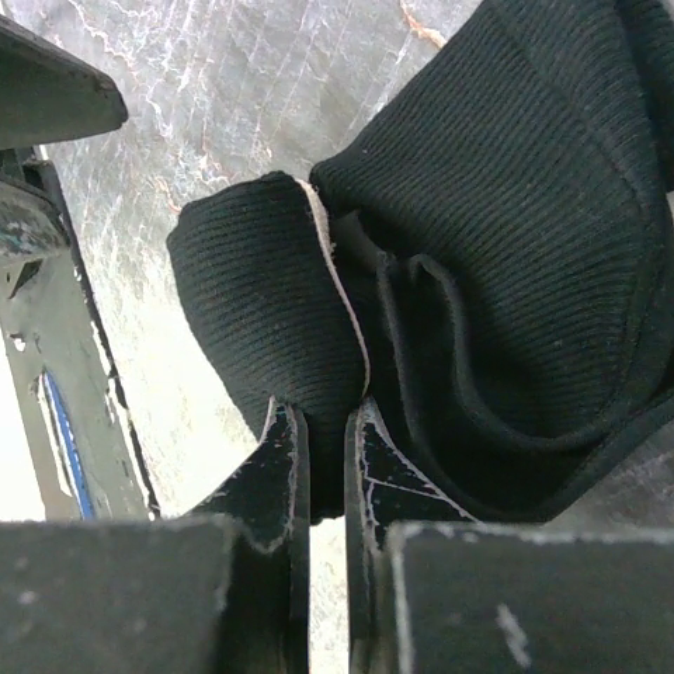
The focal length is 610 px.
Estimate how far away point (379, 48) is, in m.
0.161
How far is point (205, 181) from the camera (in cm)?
22.2
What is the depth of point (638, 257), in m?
0.105
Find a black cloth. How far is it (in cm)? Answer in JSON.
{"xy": [551, 337], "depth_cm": 11.8}
